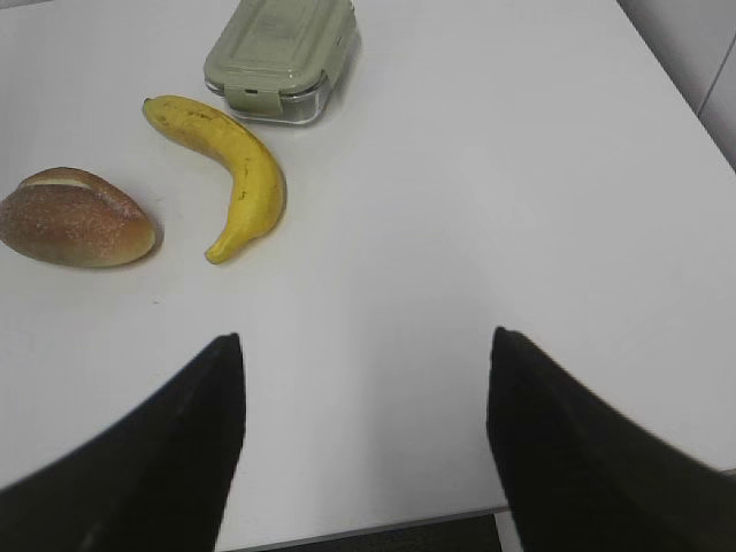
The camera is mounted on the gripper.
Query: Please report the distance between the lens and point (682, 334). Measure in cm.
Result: approximately 34.1 cm
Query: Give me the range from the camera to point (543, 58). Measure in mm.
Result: approximately 501 mm
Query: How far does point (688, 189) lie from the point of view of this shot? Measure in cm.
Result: approximately 40.5 cm
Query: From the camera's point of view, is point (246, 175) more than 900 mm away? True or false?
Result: false
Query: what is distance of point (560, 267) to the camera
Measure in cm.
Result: approximately 37.4 cm
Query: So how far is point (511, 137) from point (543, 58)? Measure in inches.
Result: approximately 4.1 in
